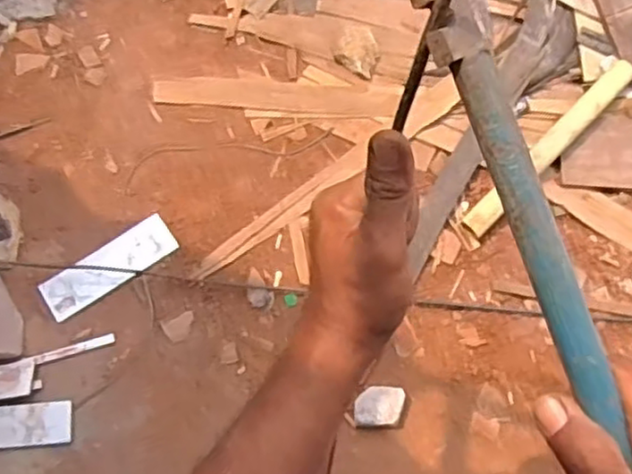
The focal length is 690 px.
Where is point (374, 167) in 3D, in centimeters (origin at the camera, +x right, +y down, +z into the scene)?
(3.2, -3.8, 37.7)

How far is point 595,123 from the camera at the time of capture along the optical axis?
62.78 inches

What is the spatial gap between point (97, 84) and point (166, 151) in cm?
25.0

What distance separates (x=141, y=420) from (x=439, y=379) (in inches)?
23.60

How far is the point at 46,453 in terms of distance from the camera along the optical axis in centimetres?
130.5

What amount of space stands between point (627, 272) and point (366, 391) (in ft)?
2.092

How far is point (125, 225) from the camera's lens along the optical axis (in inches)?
59.93

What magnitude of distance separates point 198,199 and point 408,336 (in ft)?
1.798

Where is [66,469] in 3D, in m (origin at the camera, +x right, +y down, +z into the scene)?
(-0.472, 0.441, 1.303)

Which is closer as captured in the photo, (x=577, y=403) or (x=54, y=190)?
(x=577, y=403)

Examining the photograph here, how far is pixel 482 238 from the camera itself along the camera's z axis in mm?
1488

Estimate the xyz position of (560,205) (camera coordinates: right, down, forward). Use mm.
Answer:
(547, -71, 1535)

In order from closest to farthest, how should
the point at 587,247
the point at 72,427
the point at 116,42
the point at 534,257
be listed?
the point at 534,257
the point at 72,427
the point at 587,247
the point at 116,42

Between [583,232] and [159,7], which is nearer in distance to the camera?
[583,232]

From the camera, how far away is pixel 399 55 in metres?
1.655

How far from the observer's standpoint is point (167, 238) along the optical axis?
1.492 m

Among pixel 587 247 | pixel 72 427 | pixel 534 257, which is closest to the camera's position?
pixel 534 257

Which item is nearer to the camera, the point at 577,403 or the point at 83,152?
the point at 577,403

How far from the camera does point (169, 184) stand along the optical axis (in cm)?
153.3

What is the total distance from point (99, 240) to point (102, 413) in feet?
1.240

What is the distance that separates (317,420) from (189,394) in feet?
3.466

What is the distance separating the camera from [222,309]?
56.29 inches

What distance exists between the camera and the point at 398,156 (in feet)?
1.203
